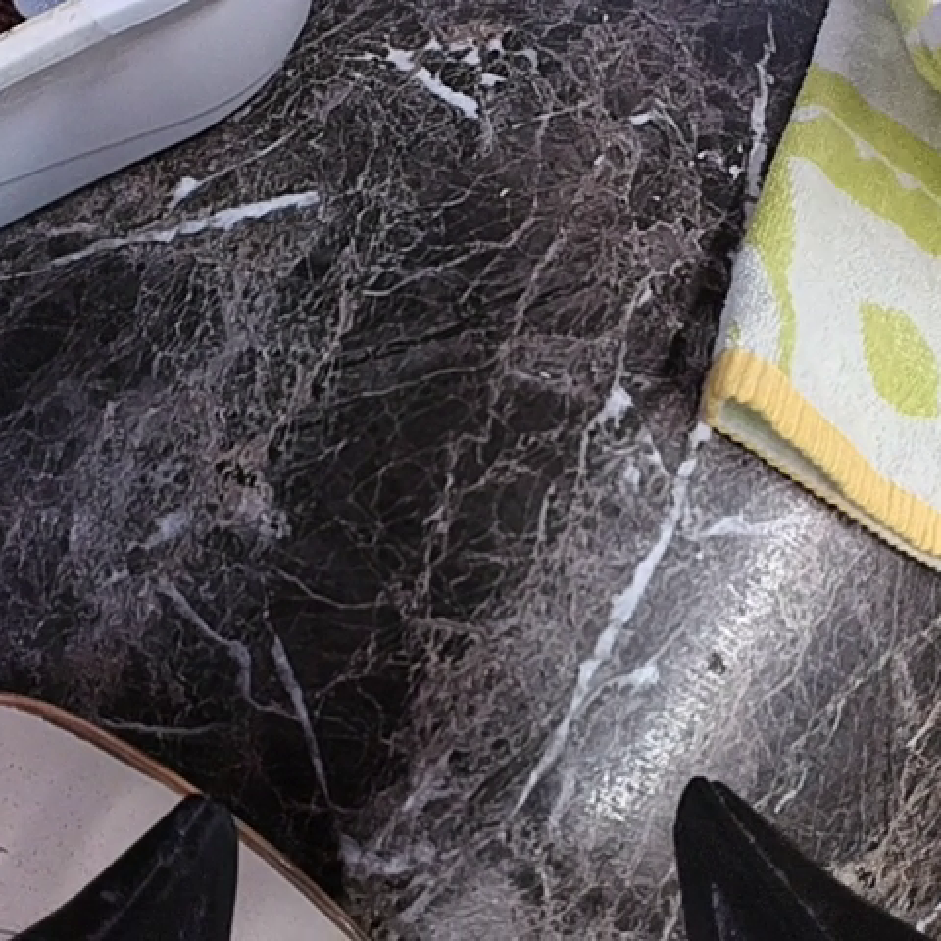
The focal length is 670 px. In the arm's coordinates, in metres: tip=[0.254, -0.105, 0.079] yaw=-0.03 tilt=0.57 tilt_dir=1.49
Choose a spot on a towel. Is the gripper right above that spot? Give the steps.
Towel: at (887, 302)
Going straight down, the gripper lands at: (446, 730)
Gap right in the image: about 0.136 m
Gap up in the image: about 0.115 m
Image right, in the arm's axes = (cos(yaw), sin(yaw)) = (cos(-0.03), sin(-0.03)) = (1.000, -0.030)
Image up, in the arm's axes = (-sin(yaw), cos(yaw)) = (0.030, 1.000)
Move = gap right * image right + gap up * image up = 0.136 * (1.000, -0.030) + 0.115 * (0.030, 1.000) = (0.139, 0.111) m
New position = tip + move = (0.254, -0.105) + (0.139, 0.111) = (0.393, 0.006) m
Length of the move = sqrt(0.139^2 + 0.111^2) = 0.178 m
Lined up (within 0.02 m)? 0.178 >= 0.02, so no
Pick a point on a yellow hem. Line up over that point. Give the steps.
Yellow hem: at (743, 381)
Going straight down, the gripper lands at: (446, 730)
Gap right in the image: about 0.073 m
Gap up in the image: about 0.083 m
Image right, in the arm's axes = (cos(yaw), sin(yaw)) = (cos(-0.03), sin(-0.03)) = (1.000, -0.030)
Image up, in the arm's axes = (-sin(yaw), cos(yaw)) = (0.030, 1.000)
Move = gap right * image right + gap up * image up = 0.073 * (1.000, -0.030) + 0.083 * (0.030, 1.000) = (0.075, 0.081) m
New position = tip + move = (0.254, -0.105) + (0.075, 0.081) = (0.329, -0.024) m
Length of the move = sqrt(0.075^2 + 0.081^2) = 0.110 m
Lined up before moving (within 0.02 m)? 0.110 >= 0.02, so no
